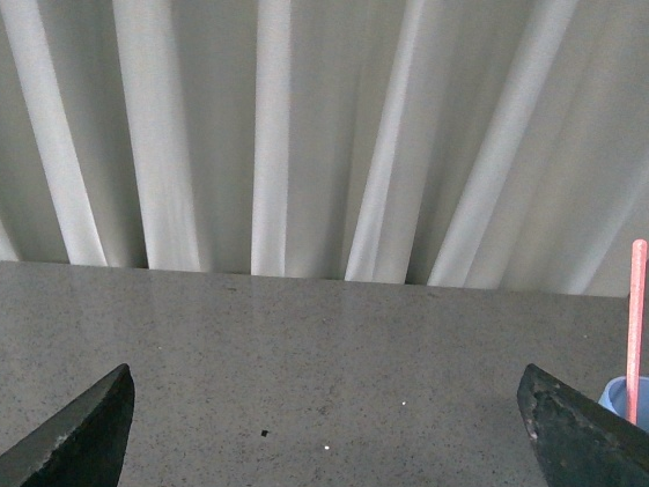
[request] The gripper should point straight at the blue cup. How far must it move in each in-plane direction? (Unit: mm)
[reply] right: 254; down: 183
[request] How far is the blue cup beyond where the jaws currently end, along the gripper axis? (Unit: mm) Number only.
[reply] 188
